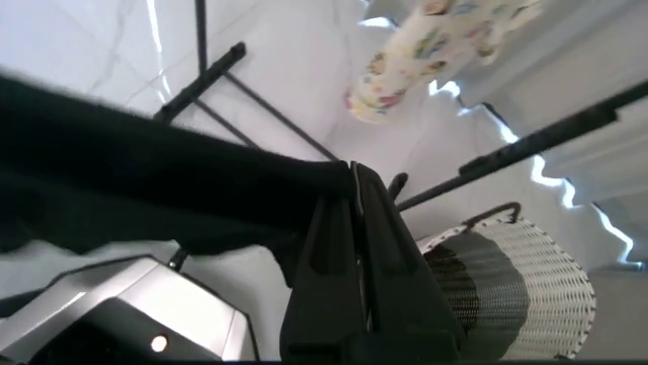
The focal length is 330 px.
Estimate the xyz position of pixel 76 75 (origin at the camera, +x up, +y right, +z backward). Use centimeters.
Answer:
(31.2, -70.9, -93.5)

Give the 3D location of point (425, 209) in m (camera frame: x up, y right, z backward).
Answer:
(-0.092, 0.373, -1.179)

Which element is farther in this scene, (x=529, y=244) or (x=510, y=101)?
(x=510, y=101)

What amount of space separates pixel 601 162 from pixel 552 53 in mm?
499

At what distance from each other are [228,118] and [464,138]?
916mm

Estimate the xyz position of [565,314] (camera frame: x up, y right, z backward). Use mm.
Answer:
(-305, 567, -755)

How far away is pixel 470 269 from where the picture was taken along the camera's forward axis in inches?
38.13

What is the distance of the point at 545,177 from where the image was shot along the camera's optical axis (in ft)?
4.62

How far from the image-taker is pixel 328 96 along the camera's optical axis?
1.18m

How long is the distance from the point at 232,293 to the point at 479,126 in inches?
45.17

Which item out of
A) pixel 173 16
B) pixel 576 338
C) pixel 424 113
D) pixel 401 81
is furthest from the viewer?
pixel 424 113

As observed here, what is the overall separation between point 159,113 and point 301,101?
449 mm

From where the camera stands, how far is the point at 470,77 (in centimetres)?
128.9

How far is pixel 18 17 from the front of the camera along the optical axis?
932 millimetres

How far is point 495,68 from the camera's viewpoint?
3.925ft

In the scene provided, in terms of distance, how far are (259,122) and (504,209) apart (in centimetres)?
74.8

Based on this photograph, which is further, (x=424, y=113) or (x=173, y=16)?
(x=424, y=113)

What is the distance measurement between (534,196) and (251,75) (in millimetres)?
1230

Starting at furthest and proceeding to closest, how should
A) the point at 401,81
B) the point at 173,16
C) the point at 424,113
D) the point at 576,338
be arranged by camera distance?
the point at 424,113 → the point at 173,16 → the point at 576,338 → the point at 401,81

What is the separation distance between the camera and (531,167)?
1.40 meters

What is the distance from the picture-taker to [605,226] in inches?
56.85

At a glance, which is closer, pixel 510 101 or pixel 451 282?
pixel 451 282

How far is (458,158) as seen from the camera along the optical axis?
1.28m
